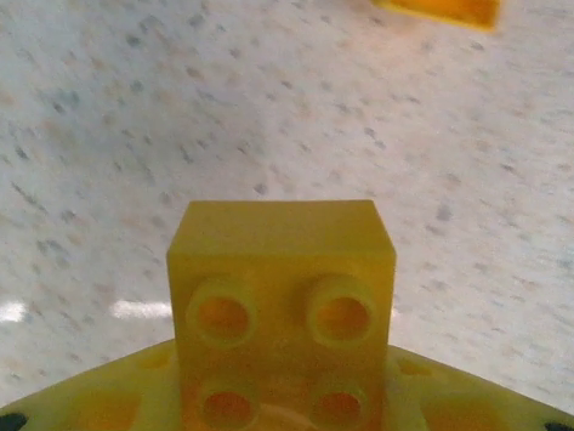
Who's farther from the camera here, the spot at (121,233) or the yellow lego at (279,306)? The spot at (121,233).
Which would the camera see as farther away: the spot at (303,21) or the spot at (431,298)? The spot at (431,298).
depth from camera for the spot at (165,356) About 83 millimeters.
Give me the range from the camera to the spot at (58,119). About 116 millimeters.
